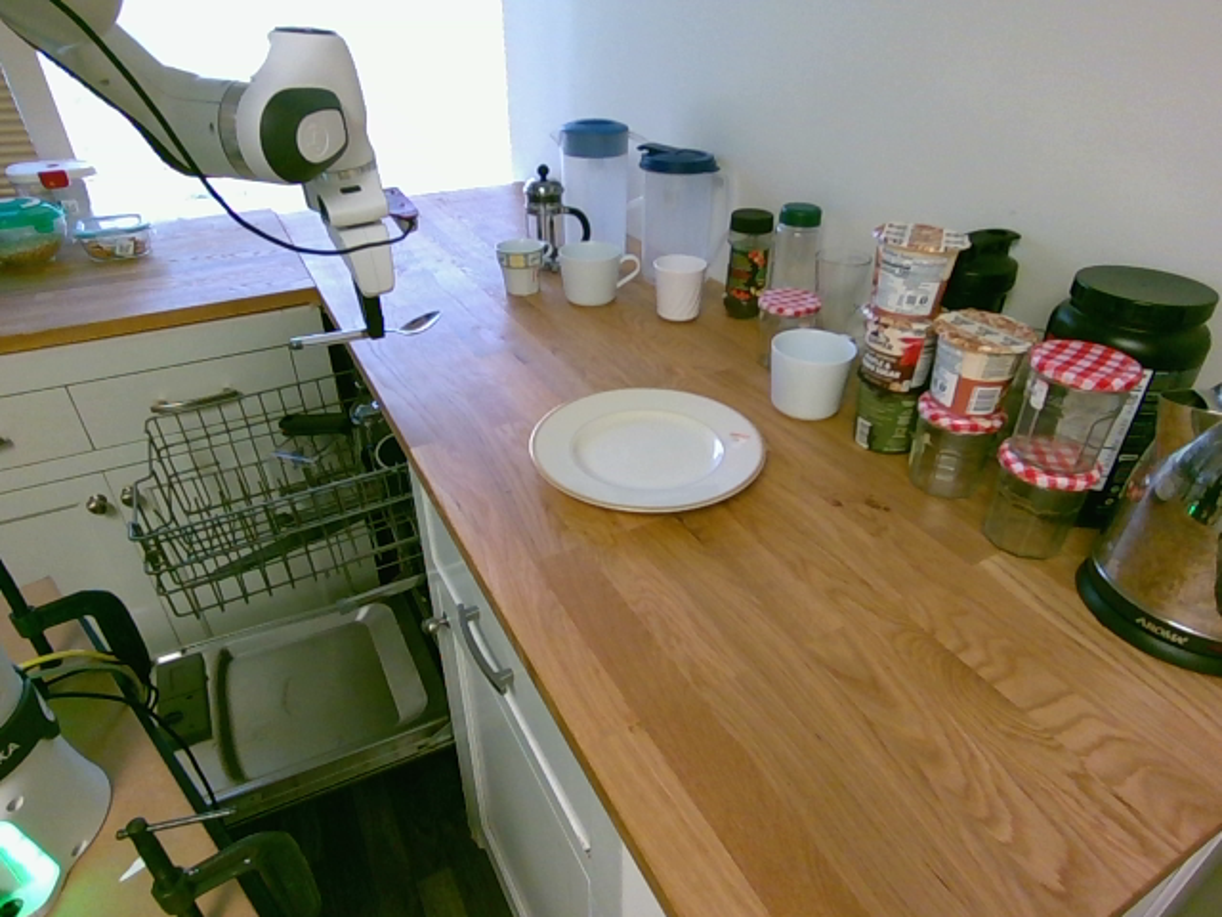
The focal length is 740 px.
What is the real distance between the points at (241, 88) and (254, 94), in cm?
1.9
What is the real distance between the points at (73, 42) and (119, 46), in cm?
11.8
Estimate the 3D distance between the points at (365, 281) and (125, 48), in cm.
28.2
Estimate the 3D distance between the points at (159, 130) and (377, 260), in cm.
22.8
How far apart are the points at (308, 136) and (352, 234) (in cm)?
11.2
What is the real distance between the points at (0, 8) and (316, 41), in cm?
27.8
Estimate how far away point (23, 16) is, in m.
0.501
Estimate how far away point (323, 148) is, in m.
0.726
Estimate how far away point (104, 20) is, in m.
0.521
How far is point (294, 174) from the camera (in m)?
0.719
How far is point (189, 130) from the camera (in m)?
0.713
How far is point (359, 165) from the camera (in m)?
0.802
